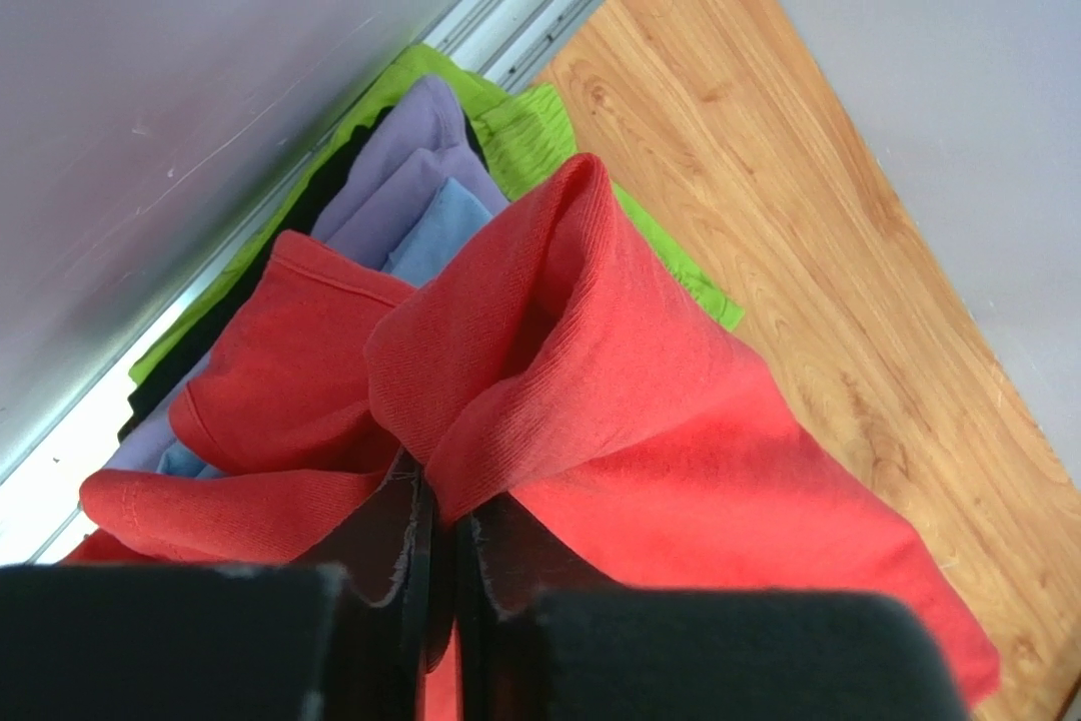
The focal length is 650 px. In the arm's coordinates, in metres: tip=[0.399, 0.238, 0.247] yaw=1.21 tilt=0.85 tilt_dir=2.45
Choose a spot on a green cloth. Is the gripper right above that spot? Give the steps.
Green cloth: pixel (523, 128)
Spot straight below the gripper: (303, 363)
Gap right in the image ≈ 0.106 m
Gap up in the image ≈ 0.128 m
Image right, in the arm's axes = (cos(yaw), sin(yaw)) = (cos(1.21), sin(1.21)) = (0.353, 0.936)
Image up, in the arm's axes = (-sin(yaw), cos(yaw)) = (-0.936, 0.353)
Move = gap right × image right + gap up × image up = 0.106 × (0.353, 0.936) + 0.128 × (-0.936, 0.353) = (-0.082, 0.144) m
Target = tip + move = (0.399, 0.238) + (-0.082, 0.144) = (0.317, 0.382) m
Length of the move = √((-0.082)² + 0.144²) = 0.166 m
Lined up (within 0.02 m)? 0.166 ≥ 0.02, so no
